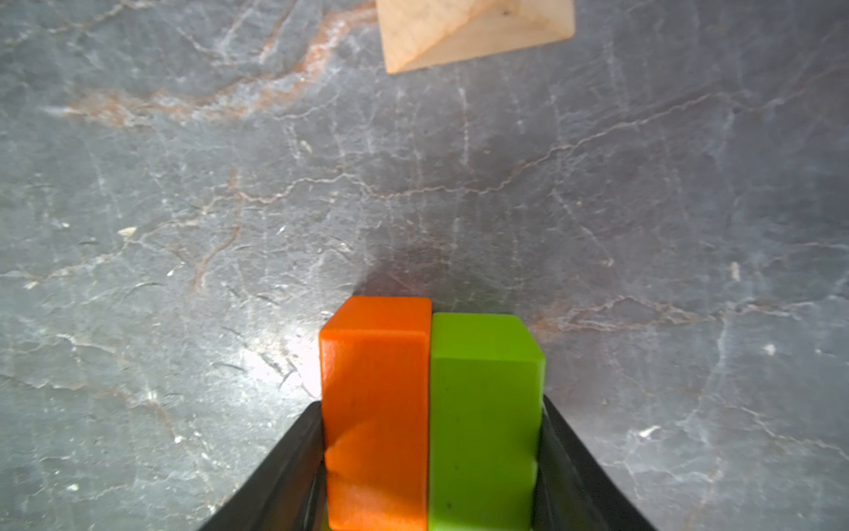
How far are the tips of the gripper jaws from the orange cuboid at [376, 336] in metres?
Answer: 0.038 m
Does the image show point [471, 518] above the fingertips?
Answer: No
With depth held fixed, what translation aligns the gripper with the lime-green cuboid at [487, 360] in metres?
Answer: Right 0.013 m, up 0.031 m
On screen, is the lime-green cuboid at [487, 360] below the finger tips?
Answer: No
